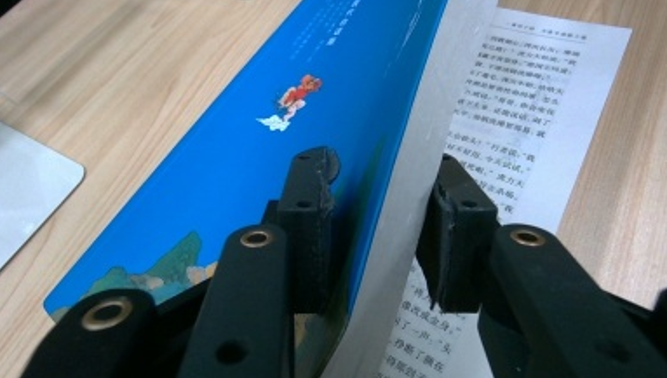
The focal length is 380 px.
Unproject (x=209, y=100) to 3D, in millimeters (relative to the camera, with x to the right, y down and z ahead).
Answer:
(-79, -57, 244)

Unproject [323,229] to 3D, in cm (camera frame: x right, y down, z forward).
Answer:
(-0.2, 0.8, 8.0)

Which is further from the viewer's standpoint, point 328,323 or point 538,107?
point 538,107

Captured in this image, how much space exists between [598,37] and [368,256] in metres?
0.208

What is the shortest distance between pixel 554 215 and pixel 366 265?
0.121m

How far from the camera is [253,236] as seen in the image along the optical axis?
7.8 cm

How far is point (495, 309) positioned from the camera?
7.1cm

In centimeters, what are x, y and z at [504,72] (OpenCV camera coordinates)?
(9.3, -6.4, 20.3)

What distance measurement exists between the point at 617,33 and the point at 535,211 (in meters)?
0.121

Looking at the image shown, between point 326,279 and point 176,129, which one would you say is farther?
point 176,129

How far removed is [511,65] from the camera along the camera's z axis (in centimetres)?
20.4

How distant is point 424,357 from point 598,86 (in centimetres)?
15.9

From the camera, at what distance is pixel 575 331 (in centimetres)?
5.0

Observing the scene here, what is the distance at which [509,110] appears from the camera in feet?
0.624

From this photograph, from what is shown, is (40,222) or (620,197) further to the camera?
(40,222)

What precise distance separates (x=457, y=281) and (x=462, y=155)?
0.116m

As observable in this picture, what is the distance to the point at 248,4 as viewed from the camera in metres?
0.287

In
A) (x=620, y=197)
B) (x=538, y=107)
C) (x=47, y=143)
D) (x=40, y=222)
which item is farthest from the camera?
(x=47, y=143)

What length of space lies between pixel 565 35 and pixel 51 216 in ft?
1.023

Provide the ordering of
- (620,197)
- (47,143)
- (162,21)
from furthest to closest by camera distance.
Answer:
(162,21) > (47,143) > (620,197)

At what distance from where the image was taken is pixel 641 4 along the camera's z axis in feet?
0.673

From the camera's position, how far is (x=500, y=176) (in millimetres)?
174

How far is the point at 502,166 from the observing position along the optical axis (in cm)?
17.6
